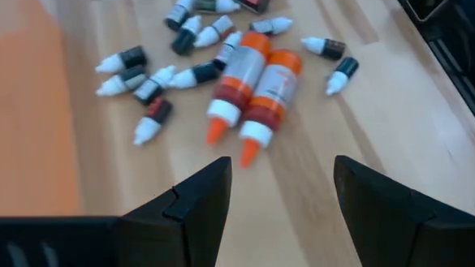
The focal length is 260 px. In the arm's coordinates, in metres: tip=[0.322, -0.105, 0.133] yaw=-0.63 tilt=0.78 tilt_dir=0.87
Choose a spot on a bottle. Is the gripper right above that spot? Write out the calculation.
Bottle: pixel (276, 88)
Where the gripper would land: (261, 210)
Error right in the picture ~ 0.011 m
Error up in the picture ~ 0.101 m
Picture right, in the arm's axes = (cos(yaw), sin(yaw)) = (cos(-0.63), sin(-0.63)) = (0.808, -0.589)
Picture up, in the arm's axes = (-sin(yaw), cos(yaw)) = (0.589, 0.808)
Move = error right * picture right + error up * picture up = 0.011 * (0.808, -0.589) + 0.101 * (0.589, 0.808) = (0.068, 0.075) m
Target = tip + move = (0.322, -0.105) + (0.068, 0.075) = (0.390, -0.030) m
Length of the move = sqrt(0.068**2 + 0.075**2) = 0.101 m
Lined up (within 0.02 m)? 0.101 >= 0.02, so no
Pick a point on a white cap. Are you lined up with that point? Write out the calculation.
White cap: pixel (222, 109)
Where the gripper would land: (261, 210)
Error right in the picture ~ -0.038 m
Error up in the picture ~ 0.080 m
Picture right, in the arm's axes = (cos(yaw), sin(yaw)) = (cos(-0.63), sin(-0.63)) = (0.808, -0.589)
Picture up, in the arm's axes = (-sin(yaw), cos(yaw)) = (0.589, 0.808)
Move = error right * picture right + error up * picture up = -0.038 * (0.808, -0.589) + 0.080 * (0.589, 0.808) = (0.016, 0.087) m
Target = tip + move = (0.322, -0.105) + (0.016, 0.087) = (0.338, -0.018) m
Length of the move = sqrt(0.016**2 + 0.087**2) = 0.088 m
Lined up (within 0.02 m)? 0.088 >= 0.02, so no
